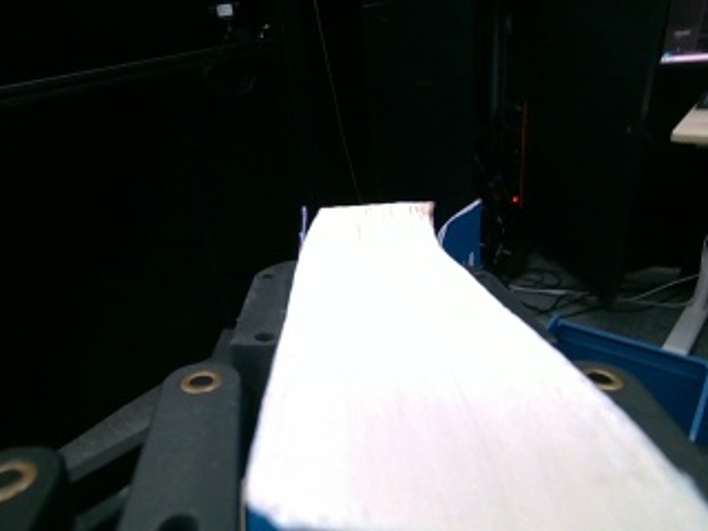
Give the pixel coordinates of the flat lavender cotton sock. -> I can't tell, because I don't see any flat lavender cotton sock.
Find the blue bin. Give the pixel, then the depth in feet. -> (702, 375), 0.9 ft
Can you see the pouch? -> no
